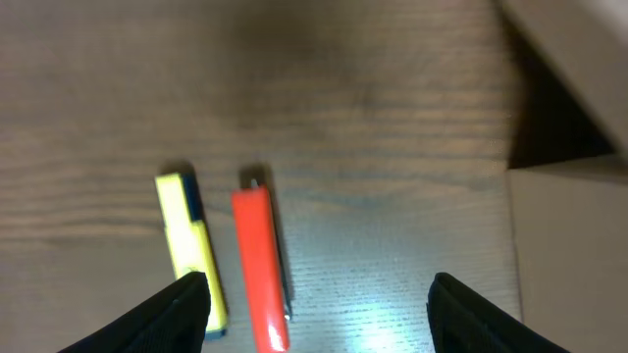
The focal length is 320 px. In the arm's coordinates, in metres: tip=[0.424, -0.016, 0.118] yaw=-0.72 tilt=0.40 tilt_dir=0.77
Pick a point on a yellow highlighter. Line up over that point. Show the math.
Yellow highlighter: at (178, 189)
Spot straight below the gripper: (308, 213)
Gap right in the image ≈ -0.085 m
Gap up in the image ≈ 0.017 m
Image right, in the arm's axes = (cos(yaw), sin(yaw)) = (cos(-0.72), sin(-0.72)) = (0.752, -0.659)
Image up, in the arm's axes = (-sin(yaw), cos(yaw)) = (0.659, 0.752)
Move = gap right × image right + gap up × image up = -0.085 × (0.752, -0.659) + 0.017 × (0.659, 0.752) = (-0.053, 0.069) m
New position = tip + move = (0.424, -0.016) + (-0.053, 0.069) = (0.371, 0.053) m
Length of the move = √((-0.053)² + 0.069²) = 0.087 m
Already lined up (within 0.02 m)? 0.087 ≥ 0.02, so no
